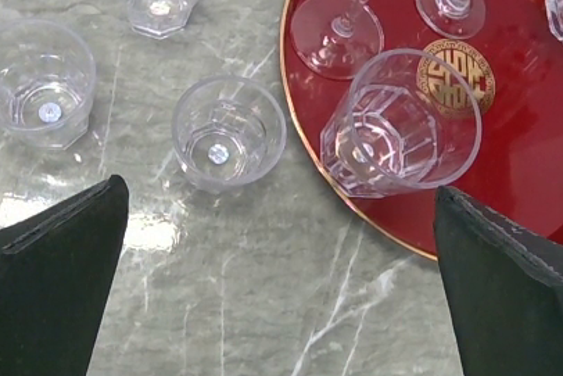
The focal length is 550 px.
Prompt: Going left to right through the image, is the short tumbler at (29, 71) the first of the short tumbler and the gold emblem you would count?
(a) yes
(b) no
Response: (a) yes

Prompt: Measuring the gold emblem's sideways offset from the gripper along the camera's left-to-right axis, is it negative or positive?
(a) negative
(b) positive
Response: (b) positive

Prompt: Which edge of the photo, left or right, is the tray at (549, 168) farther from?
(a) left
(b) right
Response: (a) left

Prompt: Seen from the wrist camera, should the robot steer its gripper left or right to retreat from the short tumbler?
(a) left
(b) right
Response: (b) right

